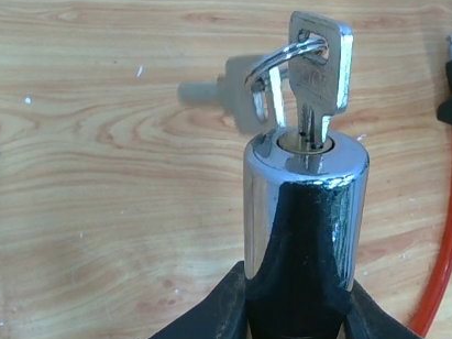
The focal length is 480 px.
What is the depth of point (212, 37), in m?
0.312
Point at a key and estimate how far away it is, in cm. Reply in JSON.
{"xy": [318, 75], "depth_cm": 9.1}
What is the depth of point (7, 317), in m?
0.246
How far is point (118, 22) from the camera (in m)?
0.283
